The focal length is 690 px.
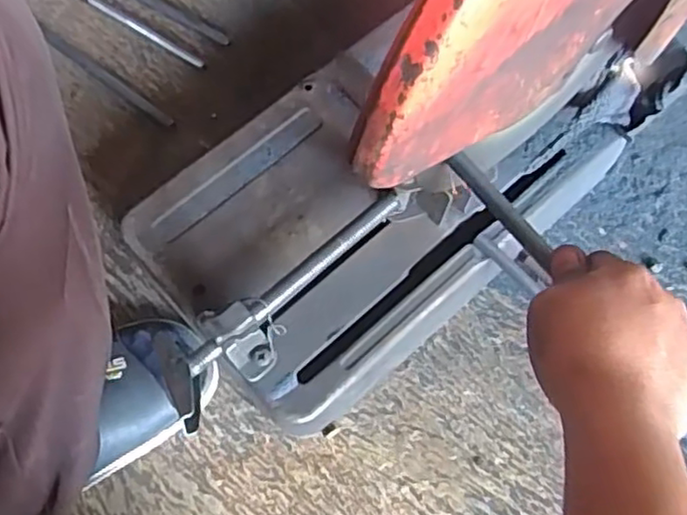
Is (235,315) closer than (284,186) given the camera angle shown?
Yes

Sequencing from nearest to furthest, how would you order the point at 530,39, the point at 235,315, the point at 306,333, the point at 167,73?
1. the point at 530,39
2. the point at 235,315
3. the point at 306,333
4. the point at 167,73

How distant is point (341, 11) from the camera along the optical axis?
2.513ft

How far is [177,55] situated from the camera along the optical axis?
76.1cm

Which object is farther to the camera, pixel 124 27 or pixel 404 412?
pixel 124 27

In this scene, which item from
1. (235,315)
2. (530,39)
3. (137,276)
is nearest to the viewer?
(530,39)

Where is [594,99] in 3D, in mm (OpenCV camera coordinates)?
(226, -142, 613)

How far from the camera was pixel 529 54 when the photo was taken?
304 millimetres

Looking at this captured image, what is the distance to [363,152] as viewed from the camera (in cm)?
30.2

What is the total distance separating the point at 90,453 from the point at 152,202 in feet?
0.73

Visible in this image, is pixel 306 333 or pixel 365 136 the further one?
pixel 306 333

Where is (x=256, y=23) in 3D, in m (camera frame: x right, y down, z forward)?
(-0.096, -0.258, 0.775)

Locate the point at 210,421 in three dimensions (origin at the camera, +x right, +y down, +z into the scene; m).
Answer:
(-0.122, 0.151, 0.632)

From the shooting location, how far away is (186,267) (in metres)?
0.61

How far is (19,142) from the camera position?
1.072 feet

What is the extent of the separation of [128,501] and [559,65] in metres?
0.51

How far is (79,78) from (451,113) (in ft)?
1.88

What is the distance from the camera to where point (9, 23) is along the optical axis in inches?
12.95

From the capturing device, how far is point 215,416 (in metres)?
0.63

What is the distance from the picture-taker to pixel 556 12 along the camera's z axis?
11.39 inches

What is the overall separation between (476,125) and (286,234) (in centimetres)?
31.5

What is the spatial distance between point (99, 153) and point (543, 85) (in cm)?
52.4

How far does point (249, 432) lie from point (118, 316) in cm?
16.8
